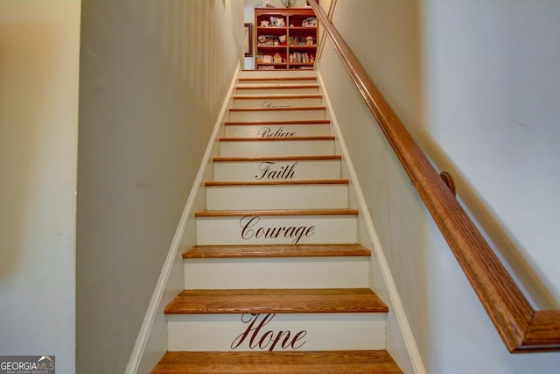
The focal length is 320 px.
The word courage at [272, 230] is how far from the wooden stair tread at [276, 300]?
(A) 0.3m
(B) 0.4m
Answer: B
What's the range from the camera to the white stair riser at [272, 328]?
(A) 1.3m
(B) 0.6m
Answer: A
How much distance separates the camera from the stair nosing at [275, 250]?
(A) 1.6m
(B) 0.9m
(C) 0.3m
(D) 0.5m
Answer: A
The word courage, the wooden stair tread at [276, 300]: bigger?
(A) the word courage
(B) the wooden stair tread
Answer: B
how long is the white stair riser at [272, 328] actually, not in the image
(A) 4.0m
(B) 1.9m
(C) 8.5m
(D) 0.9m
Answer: D
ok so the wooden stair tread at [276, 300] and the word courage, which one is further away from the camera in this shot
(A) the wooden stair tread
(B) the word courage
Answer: B
